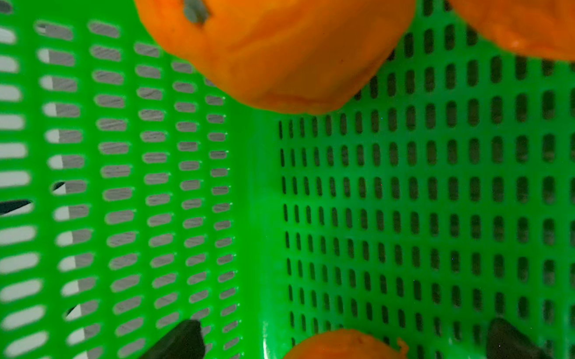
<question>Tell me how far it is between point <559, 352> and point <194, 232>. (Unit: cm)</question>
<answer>They're about 13.2 centimeters apart.</answer>
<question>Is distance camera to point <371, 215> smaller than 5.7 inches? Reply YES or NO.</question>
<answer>YES</answer>
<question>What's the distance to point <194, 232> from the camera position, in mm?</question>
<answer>It's about 130 millimeters away.</answer>
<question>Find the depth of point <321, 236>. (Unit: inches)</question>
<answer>Roughly 4.8 inches from the viewpoint.</answer>
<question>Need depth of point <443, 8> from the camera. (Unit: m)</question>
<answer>The depth is 0.084 meters.</answer>
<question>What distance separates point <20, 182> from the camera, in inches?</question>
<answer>The depth is 3.8 inches.</answer>
